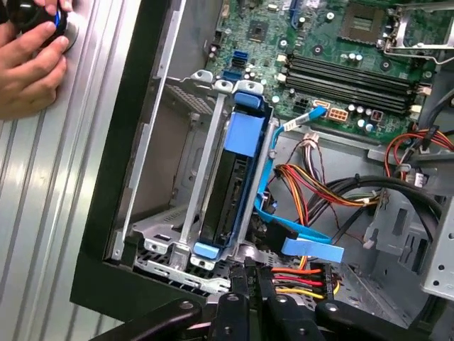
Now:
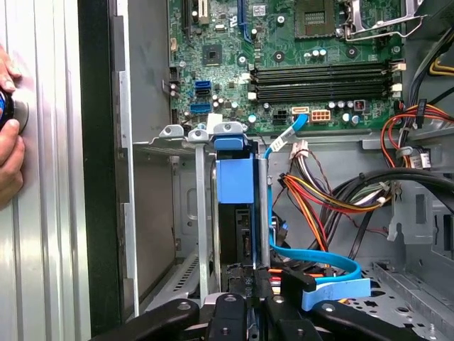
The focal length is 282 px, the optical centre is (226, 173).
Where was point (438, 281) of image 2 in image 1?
[394, 289]
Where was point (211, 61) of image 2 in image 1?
[255, 36]
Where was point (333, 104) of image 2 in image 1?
[353, 108]
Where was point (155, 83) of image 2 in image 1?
[199, 41]
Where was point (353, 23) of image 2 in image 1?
[396, 39]
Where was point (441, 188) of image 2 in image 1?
[422, 203]
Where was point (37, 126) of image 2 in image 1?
[81, 52]
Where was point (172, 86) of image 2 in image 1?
[213, 48]
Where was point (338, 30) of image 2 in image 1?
[379, 41]
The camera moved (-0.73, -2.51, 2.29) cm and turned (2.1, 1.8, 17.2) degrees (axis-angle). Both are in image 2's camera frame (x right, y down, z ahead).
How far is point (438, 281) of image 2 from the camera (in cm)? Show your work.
Same point in image 1: (394, 289)
Lens distortion: small
Without the rotation = (394, 289) rotated by (-2.1, -1.8, -17.2) degrees = (412, 245)
Disparity in y = 245 - 281 = -36 px
Pixels from centre = 245 - 173 = 72 px
Depth = (focal length · move down - pixels from centre · move ahead) / disparity = (282 · (-2.51) - 72 · 2.29) / (-36) = (-707.82 - 164.88) / (-36) = -872.7 / (-36) = 24.2 cm
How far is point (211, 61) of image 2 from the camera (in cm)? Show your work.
Same point in image 1: (255, 36)
Lens distortion: small
Without the rotation = (255, 36) rotated by (-2.1, -1.8, -17.2) degrees = (206, 47)
Disparity in y = 47 - 61 = -14 px
Pixels from centre = 47 - 173 = -126 px
Depth = (focal length · move down - pixels from centre · move ahead) / disparity = (282 · (-2.51) - (-126) · 2.29) / (-14) = (-707.82 - (-288.54)) / (-14) = -419.28 / (-14) = 29.9 cm
